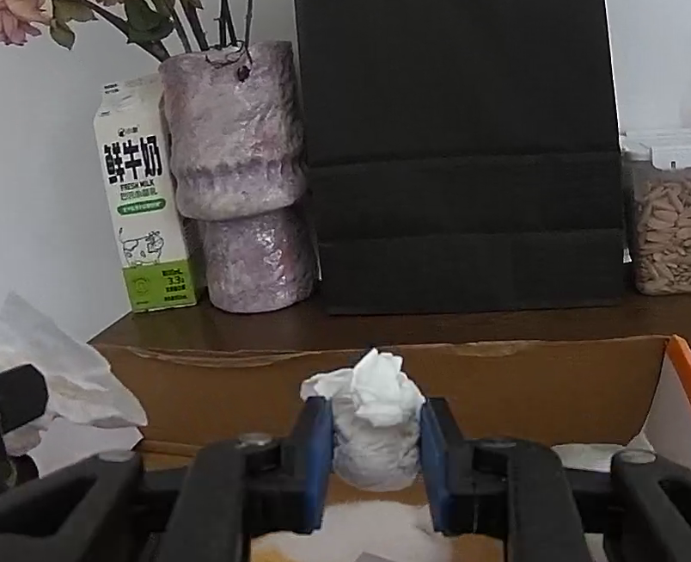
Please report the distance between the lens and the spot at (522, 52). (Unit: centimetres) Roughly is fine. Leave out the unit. 45
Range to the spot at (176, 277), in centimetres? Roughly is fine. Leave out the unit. 63
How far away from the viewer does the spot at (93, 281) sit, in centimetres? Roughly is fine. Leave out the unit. 77
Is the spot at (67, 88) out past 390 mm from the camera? Yes.
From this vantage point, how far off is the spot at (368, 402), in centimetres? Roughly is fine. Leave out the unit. 13
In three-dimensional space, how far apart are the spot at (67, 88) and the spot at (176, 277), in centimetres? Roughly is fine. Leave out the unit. 29
